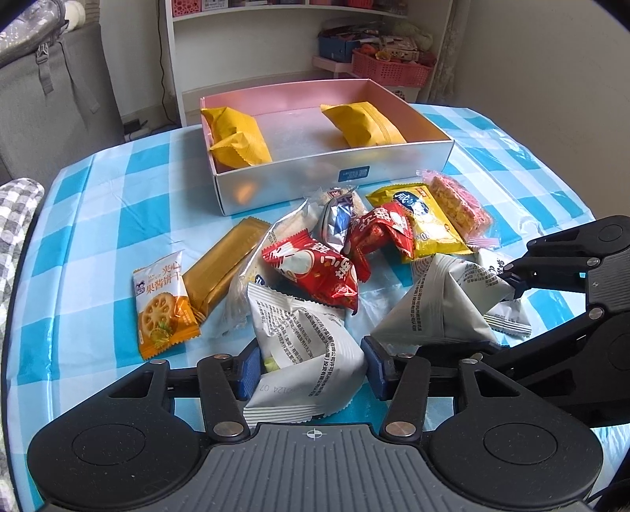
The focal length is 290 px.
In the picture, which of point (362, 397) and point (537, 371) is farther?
point (362, 397)

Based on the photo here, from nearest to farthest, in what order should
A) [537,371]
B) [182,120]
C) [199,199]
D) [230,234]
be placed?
[537,371]
[230,234]
[199,199]
[182,120]

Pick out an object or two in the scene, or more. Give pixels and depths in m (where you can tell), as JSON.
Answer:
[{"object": "grey fabric case", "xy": [51, 102]}, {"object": "pink basket", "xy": [389, 71], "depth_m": 0.878}, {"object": "blue bin", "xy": [338, 45], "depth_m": 0.945}, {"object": "blue-and-white checked plastic cloth", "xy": [106, 205], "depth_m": 0.249}]

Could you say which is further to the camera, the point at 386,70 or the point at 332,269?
the point at 386,70

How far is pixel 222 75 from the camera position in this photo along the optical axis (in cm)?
100.1

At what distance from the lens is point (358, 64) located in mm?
944

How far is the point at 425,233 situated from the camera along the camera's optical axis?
219 millimetres

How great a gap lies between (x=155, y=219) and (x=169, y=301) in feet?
0.351

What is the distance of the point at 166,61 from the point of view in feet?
2.428

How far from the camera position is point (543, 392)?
8.0 cm

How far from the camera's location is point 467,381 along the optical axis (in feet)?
0.253

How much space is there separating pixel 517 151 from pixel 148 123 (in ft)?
3.985

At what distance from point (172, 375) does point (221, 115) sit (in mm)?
275

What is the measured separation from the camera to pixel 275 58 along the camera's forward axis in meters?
1.038

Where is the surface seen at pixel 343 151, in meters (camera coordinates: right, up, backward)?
(0.024, 0.105, -0.241)

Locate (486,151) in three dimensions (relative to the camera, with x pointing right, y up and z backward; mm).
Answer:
(264, 188, -373)

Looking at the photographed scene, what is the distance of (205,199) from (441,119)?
16.15 inches

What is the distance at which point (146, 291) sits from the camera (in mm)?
185
